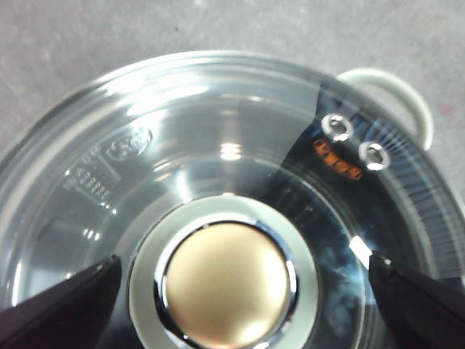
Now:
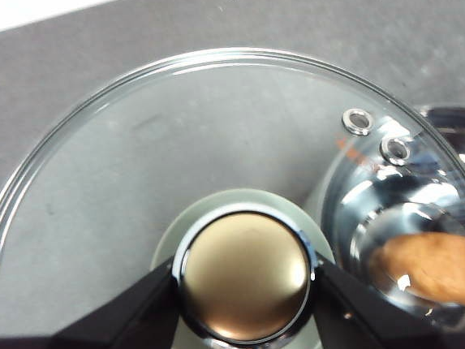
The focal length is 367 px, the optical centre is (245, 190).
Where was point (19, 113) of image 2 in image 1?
out of view
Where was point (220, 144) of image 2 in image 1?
out of view
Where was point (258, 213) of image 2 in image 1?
moved
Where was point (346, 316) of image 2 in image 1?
on the gripper
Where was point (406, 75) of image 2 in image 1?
[183, 12]
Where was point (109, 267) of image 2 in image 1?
out of view
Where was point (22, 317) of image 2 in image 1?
out of view
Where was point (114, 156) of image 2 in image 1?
out of view
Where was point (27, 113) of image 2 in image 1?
out of view
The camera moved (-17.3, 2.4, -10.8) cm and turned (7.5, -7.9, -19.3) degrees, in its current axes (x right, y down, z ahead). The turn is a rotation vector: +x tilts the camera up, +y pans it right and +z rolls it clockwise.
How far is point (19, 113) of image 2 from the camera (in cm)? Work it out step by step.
Same point in image 1: out of view, so can't triangulate
Depth ≈ 46.9 cm
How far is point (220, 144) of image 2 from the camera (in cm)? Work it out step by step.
Same point in image 1: out of view, so can't triangulate
Depth ≈ 46.4 cm
